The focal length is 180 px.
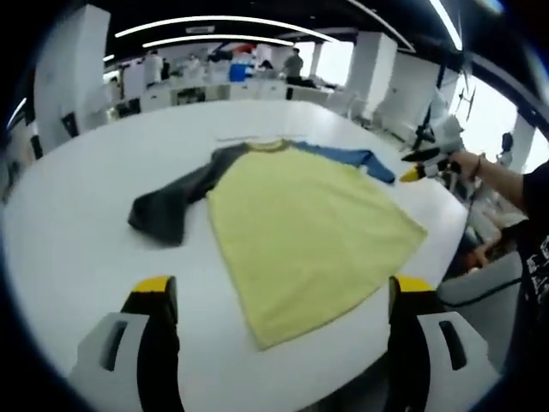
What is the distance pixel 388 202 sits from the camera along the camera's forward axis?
1.185ft

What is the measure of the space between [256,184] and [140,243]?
0.751ft

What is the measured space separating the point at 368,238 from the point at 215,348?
0.891ft

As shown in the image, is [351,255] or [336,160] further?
[336,160]

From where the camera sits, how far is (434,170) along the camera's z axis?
11.21 inches

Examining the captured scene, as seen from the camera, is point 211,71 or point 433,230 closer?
point 433,230

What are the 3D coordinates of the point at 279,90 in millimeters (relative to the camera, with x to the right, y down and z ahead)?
(-26, -1560, 2235)

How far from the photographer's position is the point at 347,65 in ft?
12.954

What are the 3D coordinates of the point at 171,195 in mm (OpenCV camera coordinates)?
(-184, -10, 267)

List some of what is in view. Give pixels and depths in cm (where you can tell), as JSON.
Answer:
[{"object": "soft knit garment", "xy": [299, 227], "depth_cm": 27.4}, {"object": "big white table", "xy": [77, 223]}, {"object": "dark grey sleeve", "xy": [166, 206], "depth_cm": 24.7}]

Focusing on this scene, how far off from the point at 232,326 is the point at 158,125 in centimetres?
73.2

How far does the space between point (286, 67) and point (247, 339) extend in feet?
17.330

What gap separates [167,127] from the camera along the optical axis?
1.773 feet

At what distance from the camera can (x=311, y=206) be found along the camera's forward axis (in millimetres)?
315

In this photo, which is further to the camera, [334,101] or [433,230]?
[334,101]

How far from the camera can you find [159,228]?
0.702 feet

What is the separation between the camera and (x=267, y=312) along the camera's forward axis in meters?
0.174

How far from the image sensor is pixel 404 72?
3039mm
